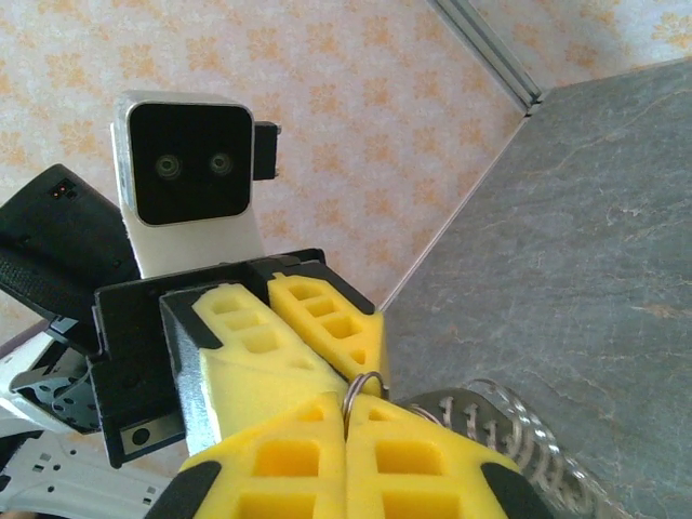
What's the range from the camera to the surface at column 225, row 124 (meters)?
Around 0.14 m.
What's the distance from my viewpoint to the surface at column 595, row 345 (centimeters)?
I'd estimate 39 cm.
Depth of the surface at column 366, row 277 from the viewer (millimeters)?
799 mm, roughly.
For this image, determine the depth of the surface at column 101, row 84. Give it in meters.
About 0.61 m.
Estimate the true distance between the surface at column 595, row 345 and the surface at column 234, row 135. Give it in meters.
Close to 0.38 m.
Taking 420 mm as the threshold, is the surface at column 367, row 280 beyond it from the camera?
yes
